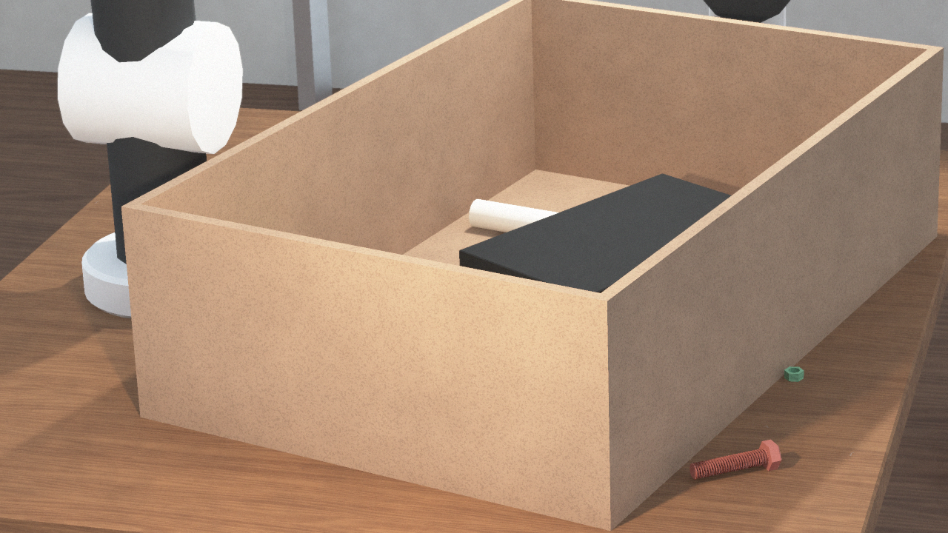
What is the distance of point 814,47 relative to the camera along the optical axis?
7.411ft

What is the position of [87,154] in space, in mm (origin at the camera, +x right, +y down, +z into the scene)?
(-764, -221, 5220)

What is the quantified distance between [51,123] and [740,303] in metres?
3.647

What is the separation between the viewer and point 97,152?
5226 millimetres

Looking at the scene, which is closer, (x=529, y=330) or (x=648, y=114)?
(x=529, y=330)

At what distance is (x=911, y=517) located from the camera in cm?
370.3

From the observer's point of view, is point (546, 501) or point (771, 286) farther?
point (771, 286)

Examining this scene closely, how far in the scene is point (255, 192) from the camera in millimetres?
2057

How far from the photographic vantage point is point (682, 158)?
2.365 m

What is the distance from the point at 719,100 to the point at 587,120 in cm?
13.8

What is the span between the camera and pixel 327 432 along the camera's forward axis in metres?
1.900

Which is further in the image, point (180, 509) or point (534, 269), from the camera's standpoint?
point (534, 269)

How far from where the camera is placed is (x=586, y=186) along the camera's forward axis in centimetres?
240.4

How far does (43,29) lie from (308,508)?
3.985 meters

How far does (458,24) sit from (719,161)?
122.53 inches

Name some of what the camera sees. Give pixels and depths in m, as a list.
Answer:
- nut (793, 374): 2.007 m

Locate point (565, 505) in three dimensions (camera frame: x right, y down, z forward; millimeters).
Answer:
(63, 164, 1811)

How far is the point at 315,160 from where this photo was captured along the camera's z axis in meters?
2.123
